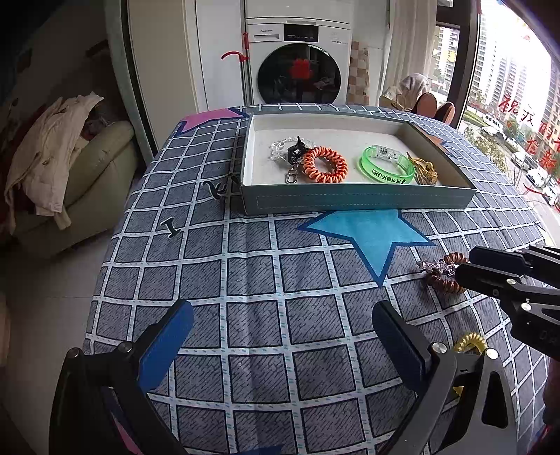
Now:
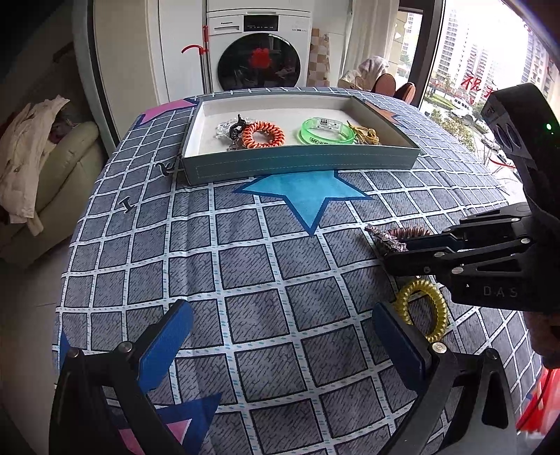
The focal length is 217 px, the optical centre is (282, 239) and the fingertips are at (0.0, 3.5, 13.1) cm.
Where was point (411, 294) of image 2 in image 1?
[464, 347]
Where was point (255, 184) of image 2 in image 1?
[320, 221]
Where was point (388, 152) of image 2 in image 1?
[449, 193]
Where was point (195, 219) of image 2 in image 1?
[256, 258]
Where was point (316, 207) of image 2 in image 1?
[384, 253]
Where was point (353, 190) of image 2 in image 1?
[417, 235]
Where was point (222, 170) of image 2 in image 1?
[286, 203]
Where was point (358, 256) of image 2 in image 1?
[422, 310]
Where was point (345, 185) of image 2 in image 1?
[409, 228]
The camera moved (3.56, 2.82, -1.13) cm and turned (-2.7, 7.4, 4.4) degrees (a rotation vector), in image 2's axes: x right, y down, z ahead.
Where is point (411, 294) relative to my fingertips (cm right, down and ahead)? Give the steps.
Match in image 1: (464, 347)
Lens distortion: too large to triangulate
Depth by eye ~ 14.9 cm
Right of the camera ~ 10.5 cm
Down from the camera ~ 4.4 cm
From the fingertips = (right, down, depth) - fingertips = (10.5, 4.4, 14.9) - (0.0, 3.5, 13.1) = (10.5, 0.9, 1.8) cm
Would the fingertips close on that exact spot? no
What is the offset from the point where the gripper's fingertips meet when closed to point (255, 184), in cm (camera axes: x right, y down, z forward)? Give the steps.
Match in image 1: (320, 221)
Lens distortion: small
Corrected for the turn = (320, 221) rotated by (2.7, -7.4, -4.4) degrees = (290, 209)
Disparity in x = 290 - 255 = 35 px
Pixels from centre = 290 - 282 = 8 px
Depth = (focal length * move right - pixels from centre * move ahead) / disparity = (217 * 3.56 - 8 * (-1.13)) / 35 = (772.52 - (-9.04)) / 35 = 781.56 / 35 = 22.3 cm
Right of the camera ~ -2.8 cm
Down from the camera ~ -5.9 cm
From the fingertips = (right, down, depth) - fingertips = (-2.8, -5.9, 22.3) - (0.0, 3.5, 13.1) = (-2.8, -9.4, 9.2) cm
Would the fingertips close on that exact spot? no
